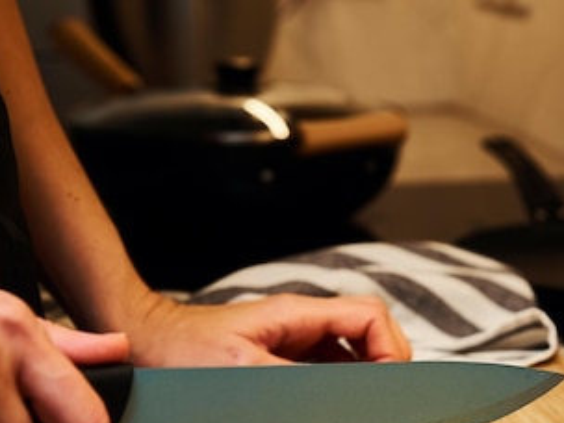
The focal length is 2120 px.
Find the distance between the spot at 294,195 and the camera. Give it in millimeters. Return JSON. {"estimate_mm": 1640}
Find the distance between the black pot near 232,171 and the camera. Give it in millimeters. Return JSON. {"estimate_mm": 1597}
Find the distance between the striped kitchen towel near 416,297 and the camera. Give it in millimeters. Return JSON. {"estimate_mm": 1377}
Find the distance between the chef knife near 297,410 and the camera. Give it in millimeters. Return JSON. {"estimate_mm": 1093}
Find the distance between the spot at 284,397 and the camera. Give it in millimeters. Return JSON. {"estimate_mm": 1091}
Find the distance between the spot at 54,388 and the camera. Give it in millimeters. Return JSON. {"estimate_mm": 1001}
